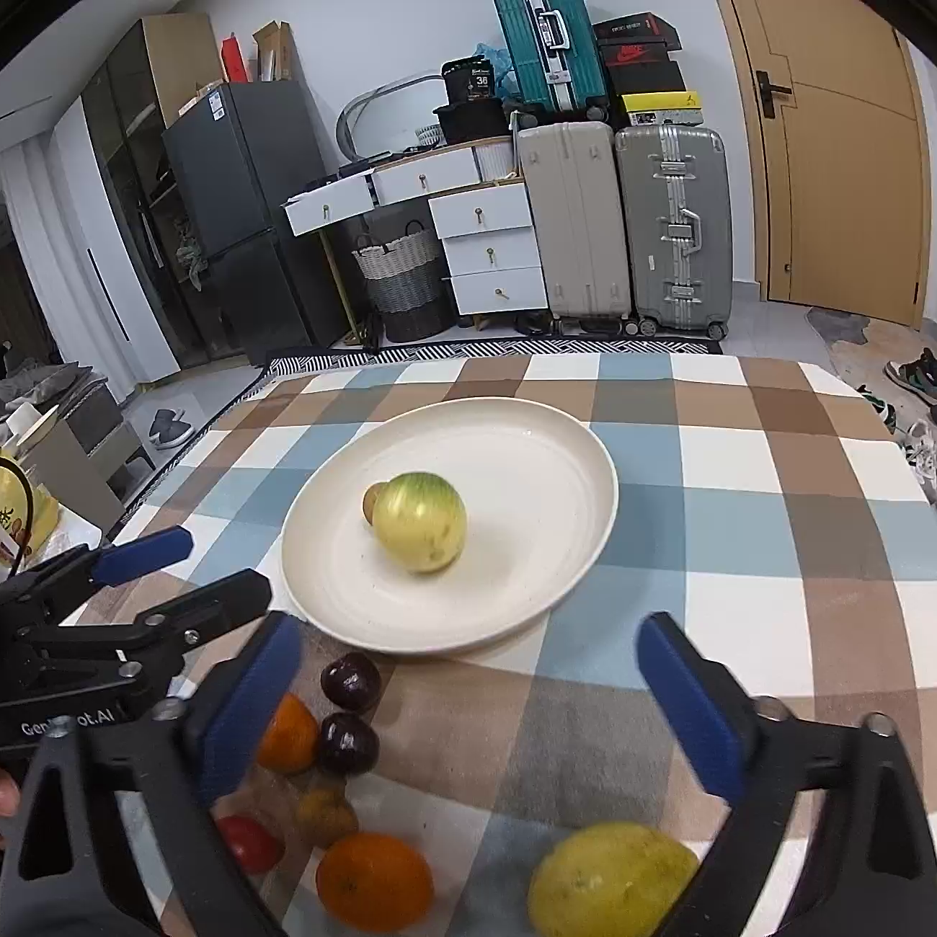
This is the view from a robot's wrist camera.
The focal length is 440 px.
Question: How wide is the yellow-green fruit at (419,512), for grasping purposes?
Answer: ~2.2 inches

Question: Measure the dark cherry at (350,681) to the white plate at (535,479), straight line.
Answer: ~6.8 inches

